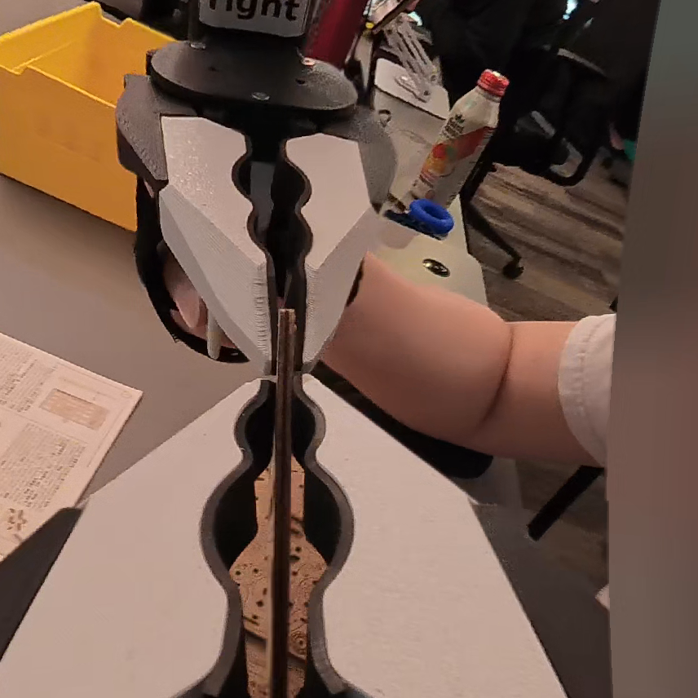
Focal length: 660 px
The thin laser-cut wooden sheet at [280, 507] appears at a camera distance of 5.7 inches.
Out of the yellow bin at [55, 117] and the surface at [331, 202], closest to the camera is the surface at [331, 202].
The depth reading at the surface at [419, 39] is 61.1 inches.
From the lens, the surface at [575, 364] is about 16.9 inches away.
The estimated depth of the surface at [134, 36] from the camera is 27.1 inches.
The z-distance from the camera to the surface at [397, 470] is 4.1 inches.
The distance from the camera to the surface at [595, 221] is 150.8 inches.
